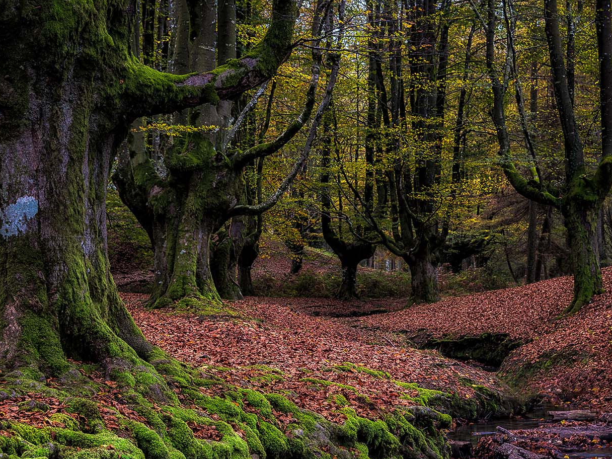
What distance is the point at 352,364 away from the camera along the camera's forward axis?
11491mm

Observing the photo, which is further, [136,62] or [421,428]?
[421,428]

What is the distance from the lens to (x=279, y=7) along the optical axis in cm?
879

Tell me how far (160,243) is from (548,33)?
1124 cm

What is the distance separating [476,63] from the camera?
2369 cm

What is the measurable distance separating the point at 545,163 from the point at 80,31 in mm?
18201

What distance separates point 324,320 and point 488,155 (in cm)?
937

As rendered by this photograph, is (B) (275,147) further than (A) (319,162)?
No

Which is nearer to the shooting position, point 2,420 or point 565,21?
point 2,420

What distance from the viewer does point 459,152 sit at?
27182 millimetres

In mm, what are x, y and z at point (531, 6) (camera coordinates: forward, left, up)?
(23246, -7521, 7424)

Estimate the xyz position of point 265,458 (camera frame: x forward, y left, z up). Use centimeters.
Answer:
(712, 43, -242)

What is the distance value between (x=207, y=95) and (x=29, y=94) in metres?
2.06

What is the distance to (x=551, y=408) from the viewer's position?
40.8 feet

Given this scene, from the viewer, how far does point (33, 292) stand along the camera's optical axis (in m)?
6.83

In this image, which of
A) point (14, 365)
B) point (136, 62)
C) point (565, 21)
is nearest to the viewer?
point (14, 365)

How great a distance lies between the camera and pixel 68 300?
7016 mm

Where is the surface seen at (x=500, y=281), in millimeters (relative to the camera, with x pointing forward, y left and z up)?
(32218, -9157, -2472)

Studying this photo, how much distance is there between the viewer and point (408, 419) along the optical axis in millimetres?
9643

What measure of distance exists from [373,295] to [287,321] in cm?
1484

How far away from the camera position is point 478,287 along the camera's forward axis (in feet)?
106

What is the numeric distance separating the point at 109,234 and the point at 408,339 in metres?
20.6

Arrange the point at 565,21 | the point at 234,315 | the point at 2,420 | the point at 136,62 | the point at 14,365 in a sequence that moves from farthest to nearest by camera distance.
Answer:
1. the point at 565,21
2. the point at 234,315
3. the point at 136,62
4. the point at 14,365
5. the point at 2,420
